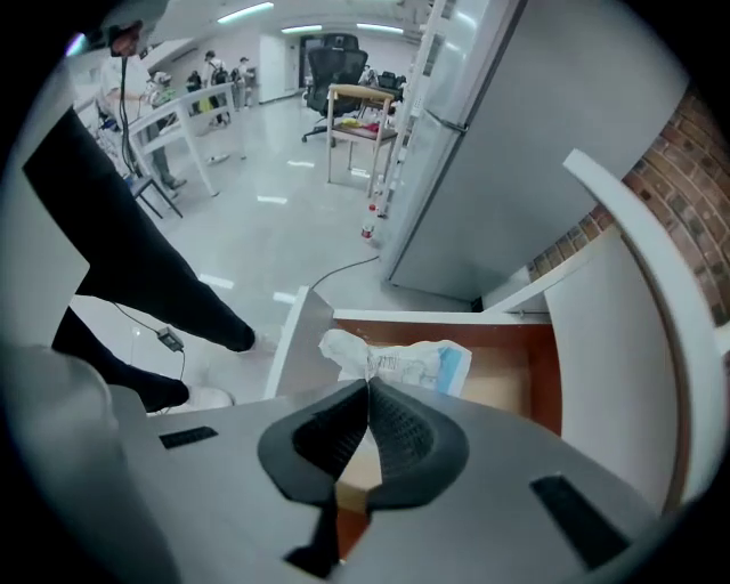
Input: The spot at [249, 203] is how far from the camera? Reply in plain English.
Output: Roughly 106.3 centimetres.
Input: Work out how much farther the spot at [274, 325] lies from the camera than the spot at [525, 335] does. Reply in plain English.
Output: The spot at [274, 325] is farther by 55.1 centimetres.
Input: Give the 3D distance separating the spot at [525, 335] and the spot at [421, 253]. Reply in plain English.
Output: That's roughly 51.7 centimetres.
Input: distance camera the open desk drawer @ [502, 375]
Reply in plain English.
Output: 21.7 centimetres from the camera.
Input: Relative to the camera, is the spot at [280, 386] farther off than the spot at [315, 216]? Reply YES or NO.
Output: NO
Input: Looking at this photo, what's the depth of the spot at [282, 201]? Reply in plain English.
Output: It's about 111.0 centimetres away.
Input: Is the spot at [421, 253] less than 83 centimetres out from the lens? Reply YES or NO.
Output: YES
